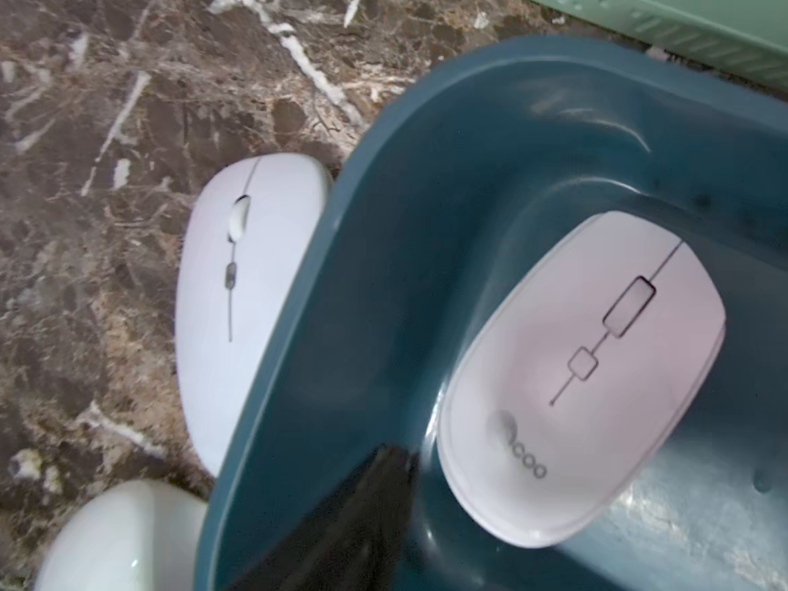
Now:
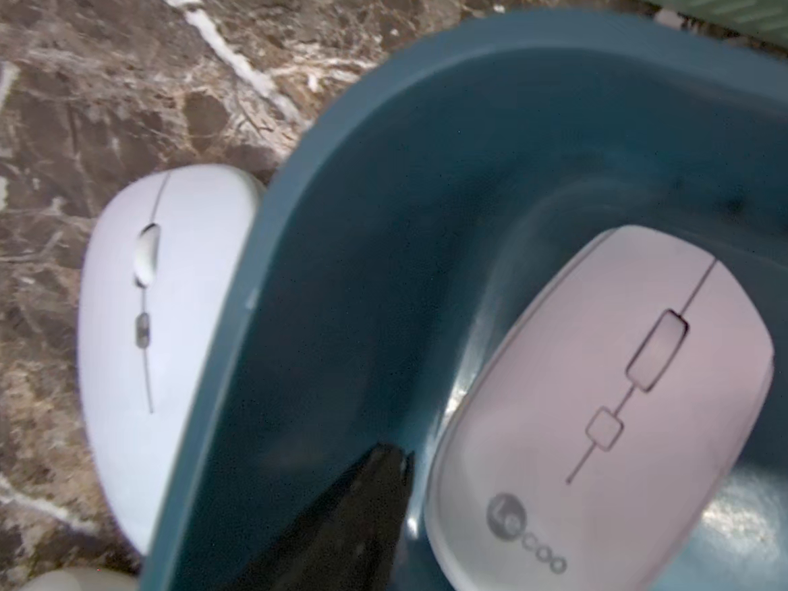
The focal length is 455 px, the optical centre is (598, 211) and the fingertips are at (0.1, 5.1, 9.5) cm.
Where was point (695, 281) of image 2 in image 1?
[664, 256]
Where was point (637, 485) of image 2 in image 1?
[606, 410]
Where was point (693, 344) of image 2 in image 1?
[658, 303]
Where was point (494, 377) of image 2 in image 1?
[498, 320]
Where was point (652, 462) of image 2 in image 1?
[621, 393]
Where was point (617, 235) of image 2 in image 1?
[603, 218]
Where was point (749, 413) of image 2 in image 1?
[704, 363]
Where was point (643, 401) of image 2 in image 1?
[615, 344]
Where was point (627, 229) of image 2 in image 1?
[611, 214]
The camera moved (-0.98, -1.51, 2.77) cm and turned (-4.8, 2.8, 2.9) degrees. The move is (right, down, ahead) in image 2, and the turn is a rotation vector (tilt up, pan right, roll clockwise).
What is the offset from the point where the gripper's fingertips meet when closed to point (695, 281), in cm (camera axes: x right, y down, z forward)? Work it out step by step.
Same point in image 1: (664, 256)
Lens distortion: small
With the camera's turn undone = (664, 256) rotated by (4.8, -2.8, -2.9) degrees = (642, 215)
Parallax in y = 215 − 281 = -66 px
Pixels from centre = 215 − 211 = 4 px
Depth = (focal length × move down − pixels from centre × move ahead) ÷ parallax = (455 × (-1.51) − 4 × 2.77) ÷ (-66) = (-687.05 − 11.08) ÷ (-66) = -698.13 ÷ (-66) = 10.6 cm
Right of the camera = (x − centre x) × depth ÷ focal length = (695 − 598) × 10.6 ÷ 455 = 2.3 cm
Down from the camera = (y − centre y) × depth ÷ focal length = (281 − 211) × 10.6 ÷ 455 = 1.6 cm
Offset = (right, down, depth) − fingertips = (2.3, 1.6, 10.6) − (0.1, 5.1, 9.5) = (2.2, -3.5, 1.1) cm
Between the fingers? no
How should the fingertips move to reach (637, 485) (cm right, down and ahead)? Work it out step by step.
Same point in image 1: (606, 410)
Lens distortion: small
With the camera's turn undone = (606, 410) rotated by (4.8, -2.8, -2.9) degrees = (593, 366)
Parallax in y = 366 − 485 = -119 px
Pixels from centre = 366 − 211 = 155 px
Depth = (focal length × move down − pixels from centre × move ahead) ÷ parallax = (455 × (-1.51) − 155 × 2.77) ÷ (-119) = (-687.05 − 429.35) ÷ (-119) = -1116.4 ÷ (-119) = 9.4 cm
Right of the camera ≈ 0.8 cm
Down from the camera ≈ 5.3 cm
Offset = (right, down, depth) − fingertips = (0.8, 5.3, 9.4) − (0.1, 5.1, 9.5) = (0.7, 0.2, -0.1) cm
Between the fingers? yes
